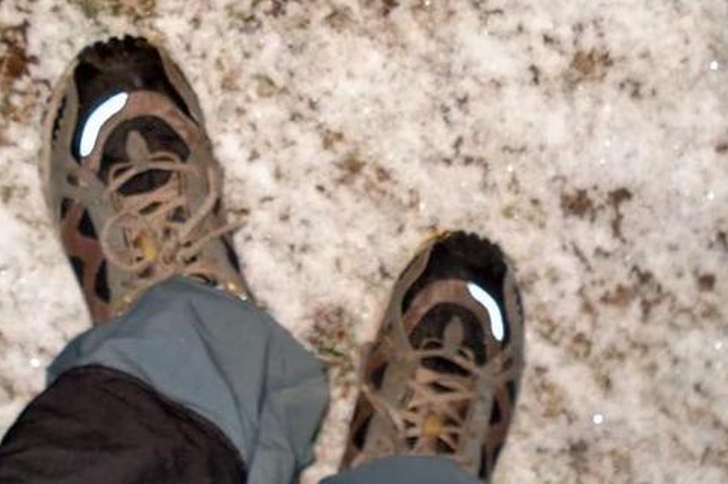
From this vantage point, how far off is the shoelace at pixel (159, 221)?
0.982 meters
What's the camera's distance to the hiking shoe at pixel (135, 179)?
0.994 meters
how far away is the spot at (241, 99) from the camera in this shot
1.014 meters
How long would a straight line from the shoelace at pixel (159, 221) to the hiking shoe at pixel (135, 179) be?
0.035 meters
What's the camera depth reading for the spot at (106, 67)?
0.989 meters
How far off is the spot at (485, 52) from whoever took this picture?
1.014 meters
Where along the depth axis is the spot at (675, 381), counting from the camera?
1.048 meters
